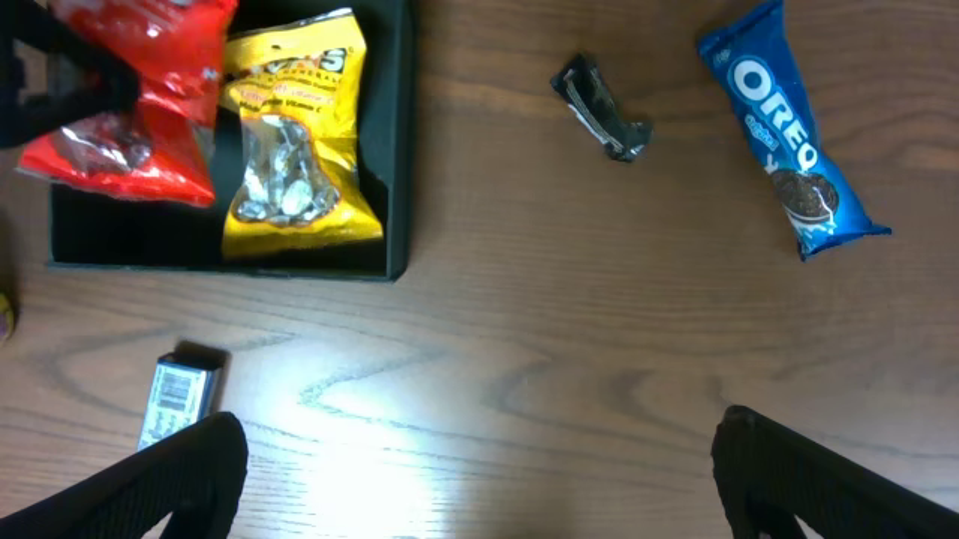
<question>Gripper needs clearance from the Oreo packet at <743, 51>. Right or left?</question>
<answer>Left.</answer>
<question>Across the image, toward the yellow snack bag at <294, 62>, which way does the Oreo packet at <743, 51> need to go? Left or right?</question>
<answer>Left.</answer>
<question>Hey, if I want the gripper to keep clear of the yellow snack bag at <294, 62>, should it head down or up in the picture?</question>
<answer>Down.</answer>
